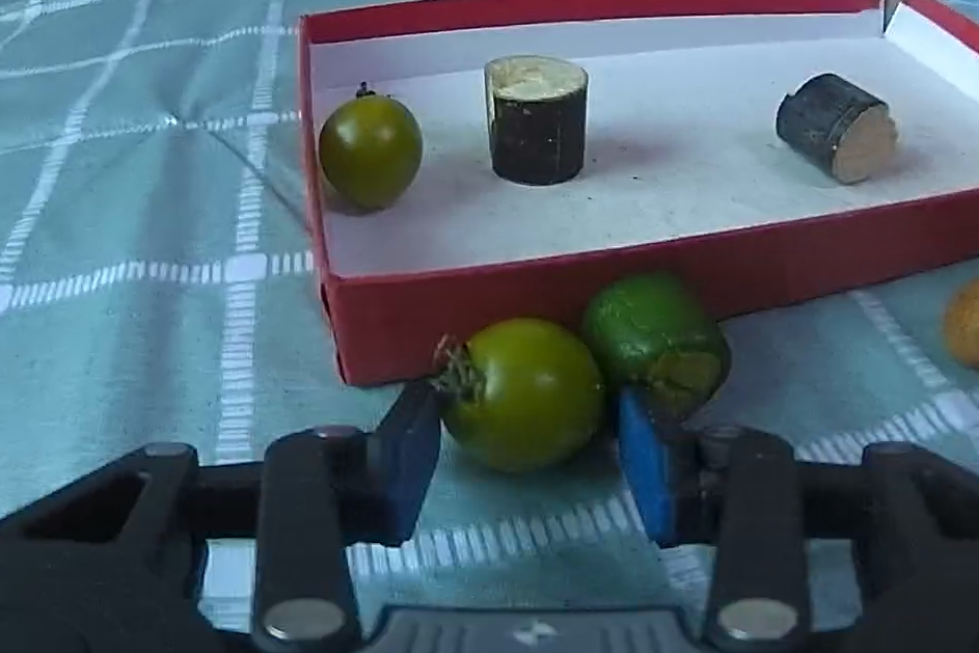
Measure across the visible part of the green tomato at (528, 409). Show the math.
Real span ≈ 3.1 cm
Endpoints: (487, 327), (555, 463)
Apparent span = √((555 − 487)² + (463 − 327)²) = 152 px
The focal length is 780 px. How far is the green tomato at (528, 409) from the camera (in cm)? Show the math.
Depth = focal length × real span / apparent span = 780 × 3.1 / 152 = 15.9 cm
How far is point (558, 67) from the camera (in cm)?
26.3
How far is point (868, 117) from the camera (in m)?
0.256
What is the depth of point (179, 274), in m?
0.221
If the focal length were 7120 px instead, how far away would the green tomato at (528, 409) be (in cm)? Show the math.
Depth = focal length × real span / apparent span = 7120 × 3.1 / 152 = 145.2 cm
